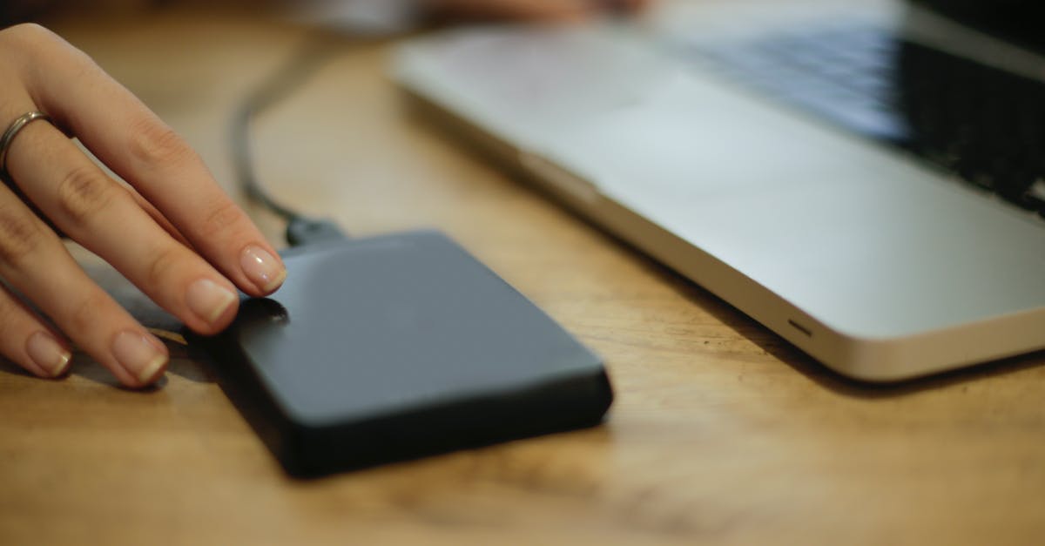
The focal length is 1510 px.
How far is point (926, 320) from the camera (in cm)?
36.5
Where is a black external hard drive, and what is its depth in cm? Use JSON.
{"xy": [401, 357], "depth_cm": 35.2}
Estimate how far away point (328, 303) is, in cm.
37.7
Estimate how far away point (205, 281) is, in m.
0.376
